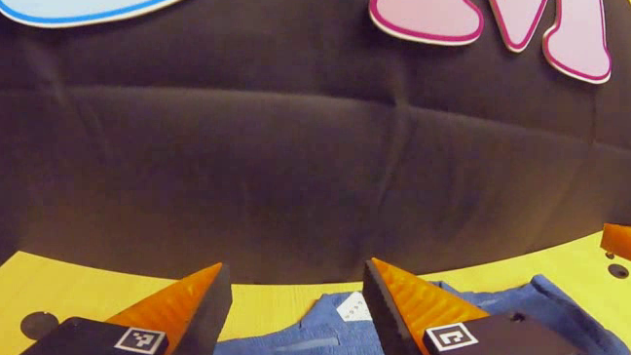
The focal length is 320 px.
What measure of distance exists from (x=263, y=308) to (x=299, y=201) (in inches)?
6.77

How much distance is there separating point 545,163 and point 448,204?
0.157 metres

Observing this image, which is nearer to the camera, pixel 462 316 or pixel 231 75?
pixel 462 316

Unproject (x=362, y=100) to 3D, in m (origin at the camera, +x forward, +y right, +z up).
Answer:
(0.253, 0.041, 0.073)

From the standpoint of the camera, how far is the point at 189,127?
0.782 ft

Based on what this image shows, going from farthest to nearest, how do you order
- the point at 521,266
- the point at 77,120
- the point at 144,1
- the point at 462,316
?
1. the point at 521,266
2. the point at 77,120
3. the point at 144,1
4. the point at 462,316

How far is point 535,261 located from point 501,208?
177mm

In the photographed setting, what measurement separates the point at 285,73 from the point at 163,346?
22.1 cm

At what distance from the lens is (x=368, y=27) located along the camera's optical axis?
0.735ft

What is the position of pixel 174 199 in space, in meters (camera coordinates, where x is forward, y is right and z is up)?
(0.268, -0.130, -0.025)

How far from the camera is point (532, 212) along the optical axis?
361 mm

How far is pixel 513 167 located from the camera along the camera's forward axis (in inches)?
12.82

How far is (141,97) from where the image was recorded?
218mm

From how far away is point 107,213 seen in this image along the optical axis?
0.263 m

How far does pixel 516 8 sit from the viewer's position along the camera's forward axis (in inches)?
8.82

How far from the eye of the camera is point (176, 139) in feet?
0.793

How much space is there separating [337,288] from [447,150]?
23.6 centimetres

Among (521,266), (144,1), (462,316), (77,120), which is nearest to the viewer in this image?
(462,316)

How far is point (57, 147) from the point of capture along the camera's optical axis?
0.221 m

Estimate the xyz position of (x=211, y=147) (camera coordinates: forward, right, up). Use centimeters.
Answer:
(25.1, -8.7, 2.8)

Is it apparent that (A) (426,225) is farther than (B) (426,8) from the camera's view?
Yes

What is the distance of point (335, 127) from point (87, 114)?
221mm

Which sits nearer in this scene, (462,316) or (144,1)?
(462,316)
